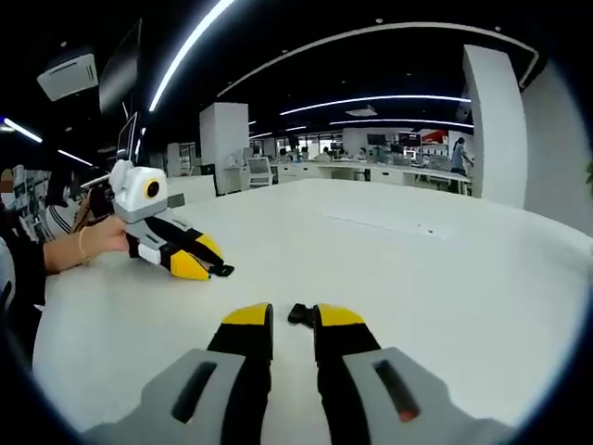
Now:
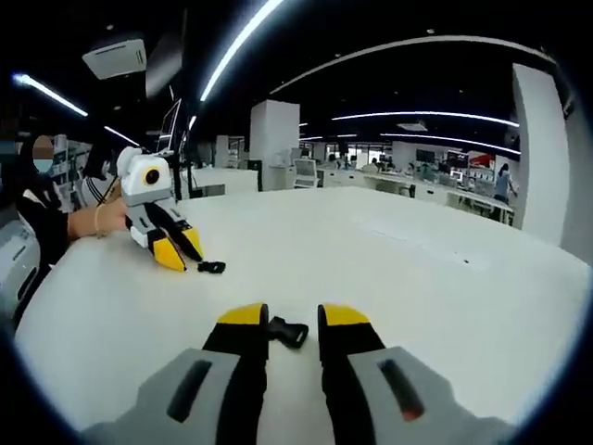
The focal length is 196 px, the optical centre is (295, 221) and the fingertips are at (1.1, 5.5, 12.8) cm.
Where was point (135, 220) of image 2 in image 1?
[142, 237]
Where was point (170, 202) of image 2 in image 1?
[169, 213]
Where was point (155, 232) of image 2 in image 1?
[167, 246]
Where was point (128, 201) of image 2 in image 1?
[128, 218]
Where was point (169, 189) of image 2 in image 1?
[165, 200]
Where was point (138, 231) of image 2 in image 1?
[149, 248]
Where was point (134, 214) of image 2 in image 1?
[138, 231]
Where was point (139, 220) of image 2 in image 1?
[145, 236]
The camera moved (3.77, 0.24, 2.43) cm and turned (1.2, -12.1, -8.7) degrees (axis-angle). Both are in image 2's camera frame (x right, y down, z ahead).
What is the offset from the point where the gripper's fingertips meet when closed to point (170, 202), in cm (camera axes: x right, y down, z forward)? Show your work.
In image 1: (169, 213)
Lens distortion: too large to triangulate
Depth ≈ 25.5 cm
Right of the camera ≈ -19.2 cm
Down from the camera ≈ -2.9 cm
From the fingertips = (right, down, depth) - fingertips = (-19.2, -2.9, 25.5) - (1.1, 5.5, 12.8) = (-20.3, -8.4, 12.7) cm
If I closed now, would that point be between the fingertips? no
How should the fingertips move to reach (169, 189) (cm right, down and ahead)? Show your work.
In image 1: (165, 200)
Lens distortion: too large to triangulate
Depth ≈ 25.0 cm
Right of the camera ≈ -19.3 cm
Down from the camera ≈ -4.8 cm
From the fingertips = (right, down, depth) - fingertips = (-19.3, -4.8, 25.0) - (1.1, 5.5, 12.8) = (-20.4, -10.3, 12.2) cm
If I closed now, would that point be between the fingertips? no
